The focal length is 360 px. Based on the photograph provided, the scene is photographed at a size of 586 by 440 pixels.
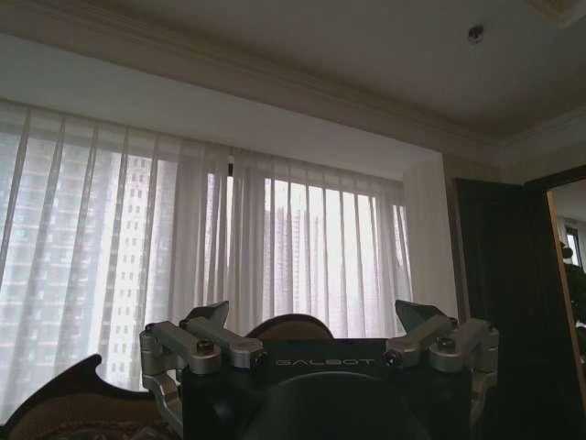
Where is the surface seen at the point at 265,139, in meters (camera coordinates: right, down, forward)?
(-0.224, -0.596, 2.539)

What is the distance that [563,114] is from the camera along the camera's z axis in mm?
2535

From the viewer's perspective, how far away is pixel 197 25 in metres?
1.769

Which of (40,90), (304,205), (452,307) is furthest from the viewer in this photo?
(304,205)

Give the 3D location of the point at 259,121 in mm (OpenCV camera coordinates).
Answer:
(-232, -640, 2241)

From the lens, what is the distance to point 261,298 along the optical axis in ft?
8.955

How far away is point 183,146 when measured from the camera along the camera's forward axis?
2657 millimetres

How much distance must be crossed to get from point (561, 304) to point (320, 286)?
1724 millimetres

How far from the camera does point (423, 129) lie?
2.583m

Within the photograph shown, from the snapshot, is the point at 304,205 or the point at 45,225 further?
the point at 304,205

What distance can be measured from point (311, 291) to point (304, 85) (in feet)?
5.185

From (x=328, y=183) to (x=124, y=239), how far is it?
1733 millimetres

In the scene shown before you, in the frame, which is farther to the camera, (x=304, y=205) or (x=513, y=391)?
(x=304, y=205)

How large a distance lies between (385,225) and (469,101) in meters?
1.371

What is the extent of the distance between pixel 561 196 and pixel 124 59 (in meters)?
3.274

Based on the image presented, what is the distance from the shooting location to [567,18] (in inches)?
66.70

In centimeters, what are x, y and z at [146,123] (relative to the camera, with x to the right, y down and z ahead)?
(-97.8, -65.7, 232.8)

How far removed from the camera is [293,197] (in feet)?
10.001

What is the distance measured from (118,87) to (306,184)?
5.399 feet

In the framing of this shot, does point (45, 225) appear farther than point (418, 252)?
No

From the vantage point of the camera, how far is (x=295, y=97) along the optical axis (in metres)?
2.118

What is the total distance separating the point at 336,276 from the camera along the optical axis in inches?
121.25

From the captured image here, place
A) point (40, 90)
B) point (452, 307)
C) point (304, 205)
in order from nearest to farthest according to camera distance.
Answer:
1. point (40, 90)
2. point (452, 307)
3. point (304, 205)
